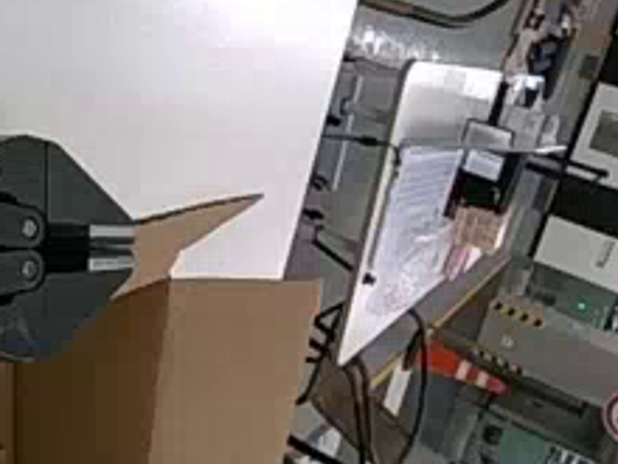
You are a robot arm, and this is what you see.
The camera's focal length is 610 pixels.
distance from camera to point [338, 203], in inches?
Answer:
Around 110 inches.
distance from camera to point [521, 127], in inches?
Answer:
Around 54 inches.
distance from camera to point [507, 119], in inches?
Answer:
Around 54 inches.
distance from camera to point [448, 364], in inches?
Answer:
Around 189 inches.
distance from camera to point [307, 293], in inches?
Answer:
Around 13 inches.
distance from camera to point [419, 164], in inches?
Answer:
Around 45 inches.
